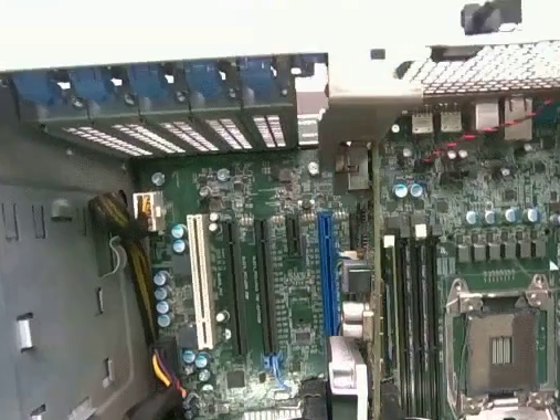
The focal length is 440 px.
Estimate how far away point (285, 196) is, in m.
0.284
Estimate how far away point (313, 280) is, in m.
0.289
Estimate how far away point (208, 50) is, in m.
0.131
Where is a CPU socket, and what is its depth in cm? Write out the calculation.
Location: (498, 333)
Edge pixels: (497, 291), (504, 418)
Apparent span = sqrt((504 - 497)**2 + (418 - 291)**2) = 127 px
True span ~ 8.6 cm
Depth = focal length * true span / apparent span = 440 * 8.6 / 127 = 29.8 cm
